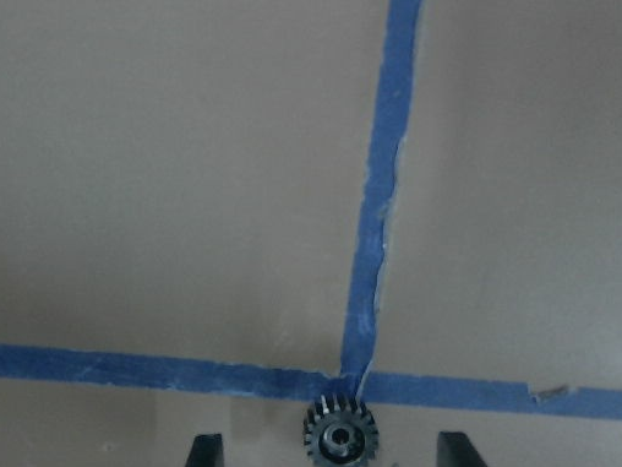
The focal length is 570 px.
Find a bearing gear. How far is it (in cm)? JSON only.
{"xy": [339, 427], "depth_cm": 17.7}
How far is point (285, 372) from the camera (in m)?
0.179
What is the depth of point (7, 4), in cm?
14.7
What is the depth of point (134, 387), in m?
0.176
